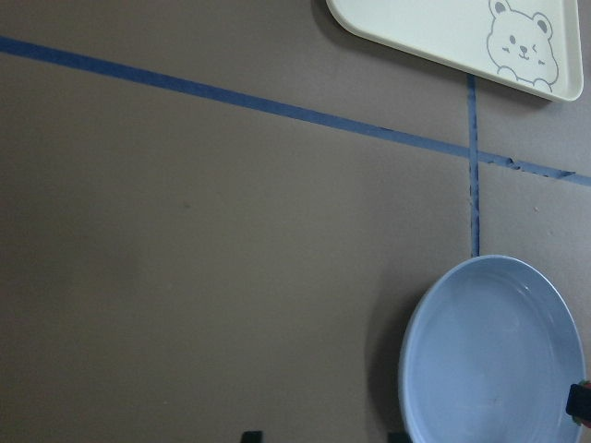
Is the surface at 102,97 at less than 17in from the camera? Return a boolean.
true
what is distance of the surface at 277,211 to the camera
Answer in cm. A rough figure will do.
31cm
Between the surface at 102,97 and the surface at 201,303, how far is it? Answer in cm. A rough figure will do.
15cm
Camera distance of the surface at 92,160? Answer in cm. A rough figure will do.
26cm
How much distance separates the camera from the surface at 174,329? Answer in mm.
271mm
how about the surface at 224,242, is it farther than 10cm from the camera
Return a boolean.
true
